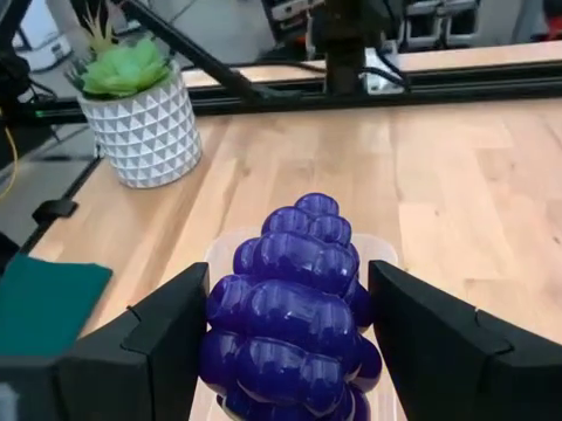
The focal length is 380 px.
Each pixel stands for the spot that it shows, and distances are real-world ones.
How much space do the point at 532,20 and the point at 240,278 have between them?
2.779 meters

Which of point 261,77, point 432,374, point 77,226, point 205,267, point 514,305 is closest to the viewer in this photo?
point 432,374

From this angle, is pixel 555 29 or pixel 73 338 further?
pixel 555 29

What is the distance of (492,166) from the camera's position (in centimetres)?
45.7

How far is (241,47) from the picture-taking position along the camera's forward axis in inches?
125.61

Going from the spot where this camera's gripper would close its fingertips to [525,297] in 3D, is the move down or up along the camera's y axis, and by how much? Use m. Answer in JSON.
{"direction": "down", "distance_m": 0.054}

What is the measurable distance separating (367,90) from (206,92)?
0.267 m

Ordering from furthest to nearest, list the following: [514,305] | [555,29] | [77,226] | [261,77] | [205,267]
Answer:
[555,29], [261,77], [77,226], [514,305], [205,267]

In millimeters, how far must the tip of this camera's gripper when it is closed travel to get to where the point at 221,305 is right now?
22

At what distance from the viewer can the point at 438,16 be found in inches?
79.32

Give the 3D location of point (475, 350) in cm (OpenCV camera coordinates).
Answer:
(3.1, 2.2, 6.3)

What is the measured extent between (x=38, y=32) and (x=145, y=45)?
348.7 centimetres

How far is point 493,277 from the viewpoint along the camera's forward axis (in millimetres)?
349

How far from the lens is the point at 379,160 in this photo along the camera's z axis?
490 millimetres

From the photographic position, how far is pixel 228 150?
551 millimetres

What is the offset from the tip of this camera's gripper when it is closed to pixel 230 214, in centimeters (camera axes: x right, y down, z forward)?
(-6.3, -1.4, 33.8)

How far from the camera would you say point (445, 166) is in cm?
46.7

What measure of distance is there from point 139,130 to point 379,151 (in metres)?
0.304

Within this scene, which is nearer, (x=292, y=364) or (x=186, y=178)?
(x=292, y=364)

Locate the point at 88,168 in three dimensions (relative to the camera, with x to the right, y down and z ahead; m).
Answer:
(-0.296, -0.064, 0.559)

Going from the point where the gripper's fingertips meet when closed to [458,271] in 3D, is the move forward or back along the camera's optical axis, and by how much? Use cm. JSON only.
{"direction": "forward", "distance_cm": 24.7}

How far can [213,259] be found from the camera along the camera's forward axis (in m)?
0.397

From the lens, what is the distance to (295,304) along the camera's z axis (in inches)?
3.59

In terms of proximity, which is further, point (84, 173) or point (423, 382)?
point (84, 173)

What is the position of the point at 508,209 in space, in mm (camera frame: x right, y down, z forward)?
(232, -1, 406)

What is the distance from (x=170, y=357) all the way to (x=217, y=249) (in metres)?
0.344

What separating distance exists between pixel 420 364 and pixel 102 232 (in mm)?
447
